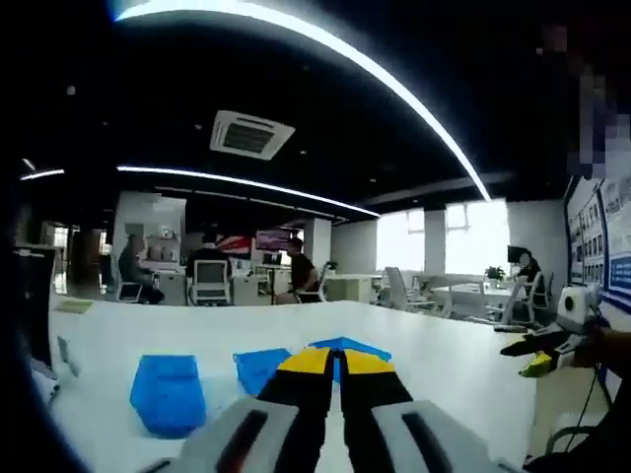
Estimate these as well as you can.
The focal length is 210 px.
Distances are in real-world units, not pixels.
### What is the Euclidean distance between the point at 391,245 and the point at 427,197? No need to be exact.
155 centimetres

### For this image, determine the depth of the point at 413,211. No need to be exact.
493 centimetres

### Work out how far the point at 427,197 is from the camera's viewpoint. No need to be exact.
434 centimetres

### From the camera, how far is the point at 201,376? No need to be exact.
31 centimetres

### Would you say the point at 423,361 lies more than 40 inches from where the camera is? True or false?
false

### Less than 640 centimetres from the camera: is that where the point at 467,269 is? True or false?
true

